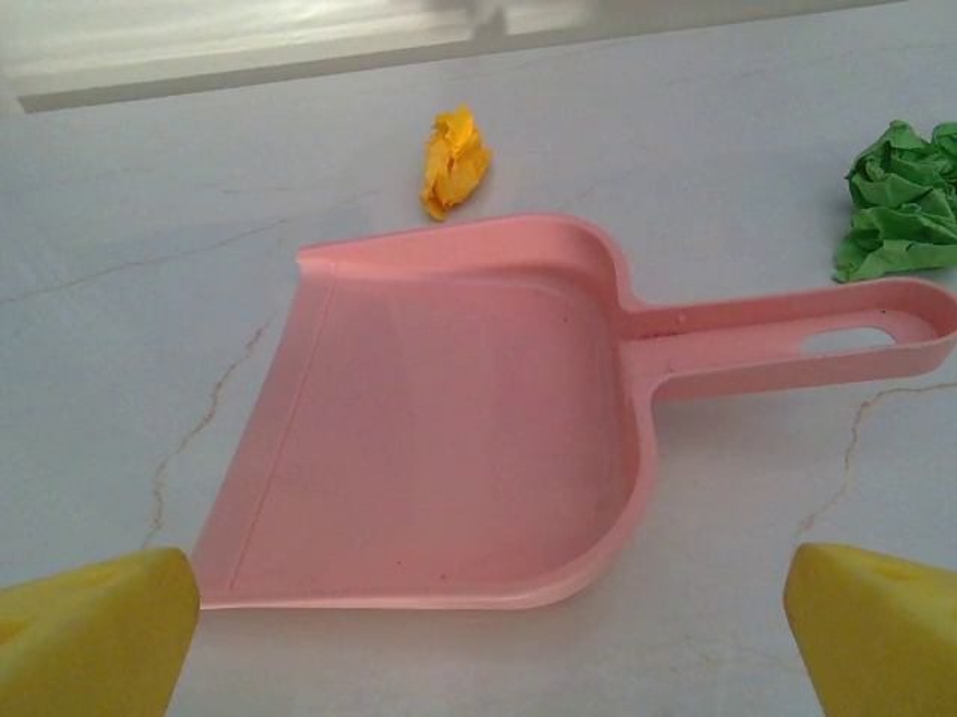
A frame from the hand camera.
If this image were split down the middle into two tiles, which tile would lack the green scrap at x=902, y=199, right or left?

left

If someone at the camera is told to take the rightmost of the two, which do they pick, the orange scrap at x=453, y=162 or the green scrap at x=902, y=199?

the green scrap

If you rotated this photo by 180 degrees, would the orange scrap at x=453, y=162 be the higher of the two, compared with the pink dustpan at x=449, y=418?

no

